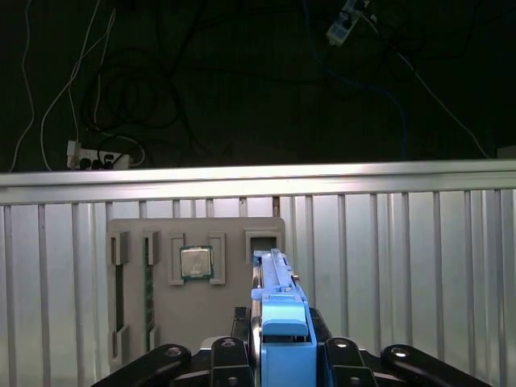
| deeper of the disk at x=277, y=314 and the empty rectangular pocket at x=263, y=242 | empty rectangular pocket |
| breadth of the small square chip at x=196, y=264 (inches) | 1.4 |
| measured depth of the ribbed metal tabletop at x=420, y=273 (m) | 0.389 |
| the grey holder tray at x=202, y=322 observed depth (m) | 0.369 |
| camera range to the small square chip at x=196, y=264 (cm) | 35.9 |
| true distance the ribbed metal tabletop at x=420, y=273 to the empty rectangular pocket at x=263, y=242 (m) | 0.199 |
